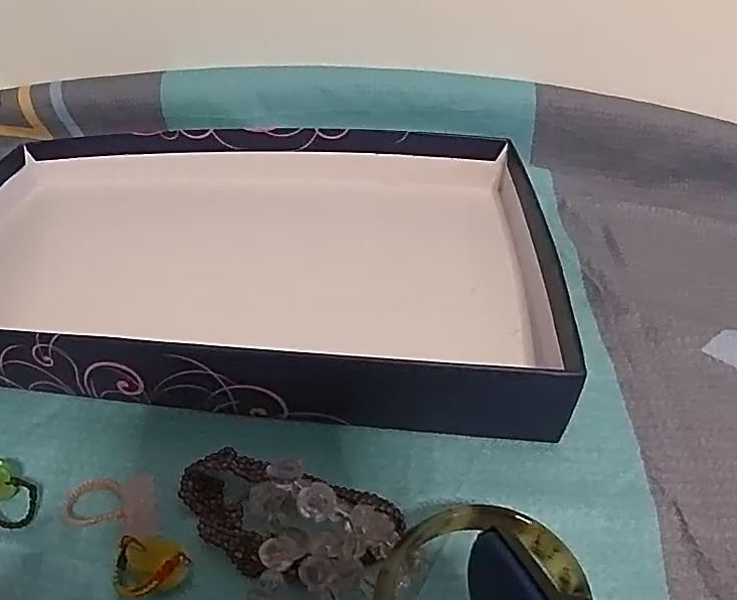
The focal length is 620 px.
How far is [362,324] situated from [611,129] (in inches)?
10.10

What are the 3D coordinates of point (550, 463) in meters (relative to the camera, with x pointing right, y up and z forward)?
(0.062, -0.052, 0.194)

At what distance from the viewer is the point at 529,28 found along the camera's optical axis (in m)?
0.377

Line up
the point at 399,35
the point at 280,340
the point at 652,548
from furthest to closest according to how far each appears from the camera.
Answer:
the point at 399,35 > the point at 280,340 > the point at 652,548

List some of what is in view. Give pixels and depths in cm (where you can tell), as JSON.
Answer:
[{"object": "pink ring", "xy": [99, 503]}, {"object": "shallow navy box", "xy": [209, 381], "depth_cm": 19.5}, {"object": "green bead ring", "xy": [5, 491]}, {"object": "yellow ring", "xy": [151, 567]}]

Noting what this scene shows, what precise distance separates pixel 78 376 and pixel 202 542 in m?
0.079

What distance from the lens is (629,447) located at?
20.0 centimetres

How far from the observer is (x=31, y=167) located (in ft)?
1.130

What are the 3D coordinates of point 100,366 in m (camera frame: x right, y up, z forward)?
(-0.091, -0.022, 0.195)

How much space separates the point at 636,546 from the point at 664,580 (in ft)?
0.048

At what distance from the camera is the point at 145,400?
0.671 ft

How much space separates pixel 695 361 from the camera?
0.237m

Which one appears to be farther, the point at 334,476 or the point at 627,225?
the point at 627,225

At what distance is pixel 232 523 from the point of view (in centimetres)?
16.7

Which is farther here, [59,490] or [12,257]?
[12,257]

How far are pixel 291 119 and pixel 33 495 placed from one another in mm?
305

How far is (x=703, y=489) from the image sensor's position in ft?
0.607

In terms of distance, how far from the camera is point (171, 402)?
0.666 ft
